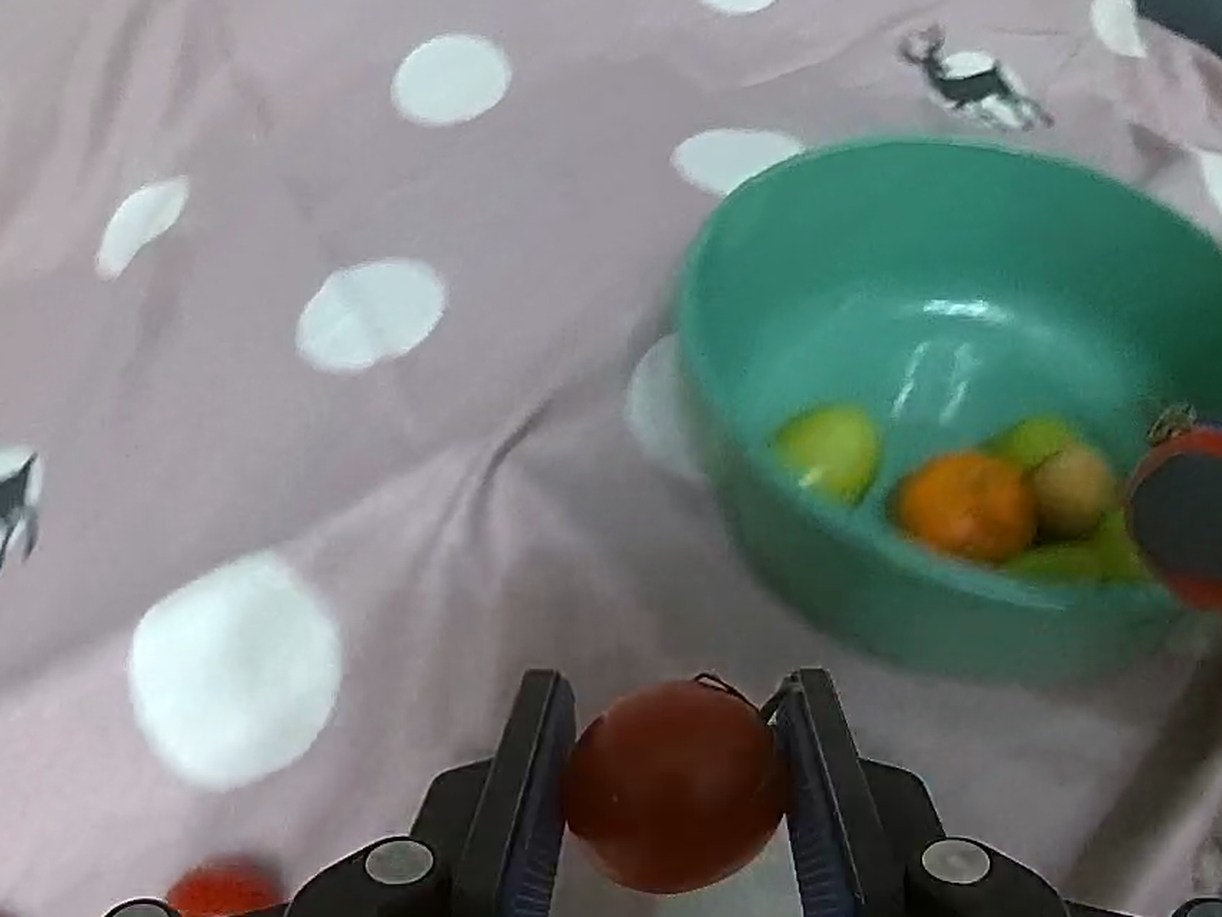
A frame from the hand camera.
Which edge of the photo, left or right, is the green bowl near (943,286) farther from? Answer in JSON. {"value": "left"}
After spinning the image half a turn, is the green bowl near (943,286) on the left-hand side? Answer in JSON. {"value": "yes"}
